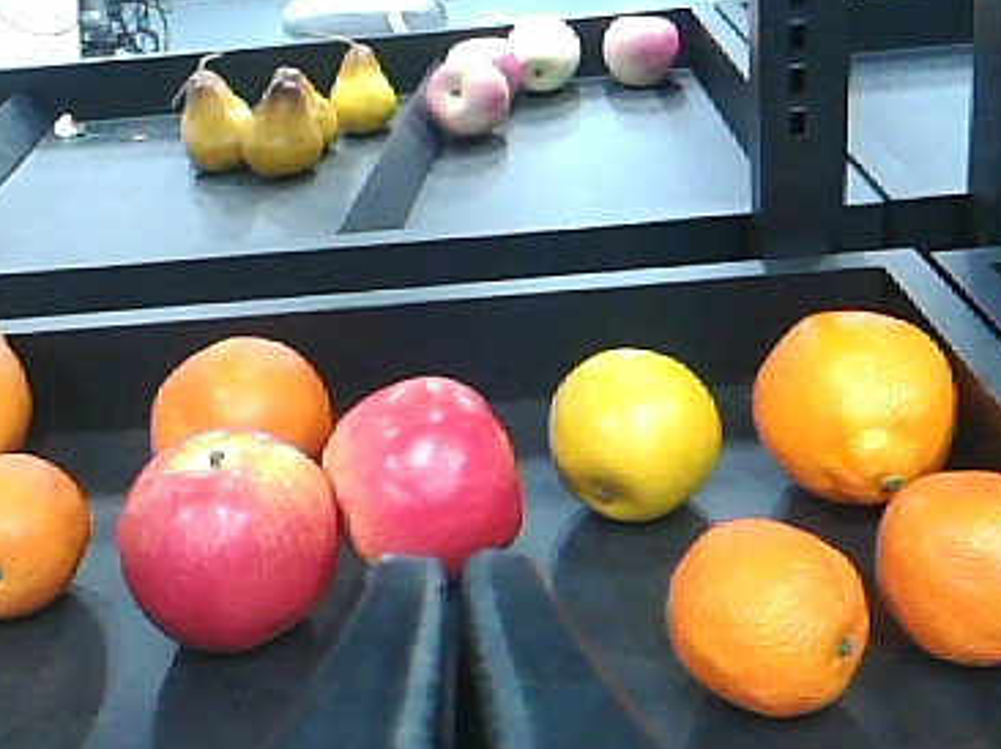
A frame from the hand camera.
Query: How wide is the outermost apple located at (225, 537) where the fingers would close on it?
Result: 9.5 cm
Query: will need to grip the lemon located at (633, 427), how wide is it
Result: 8.3 cm
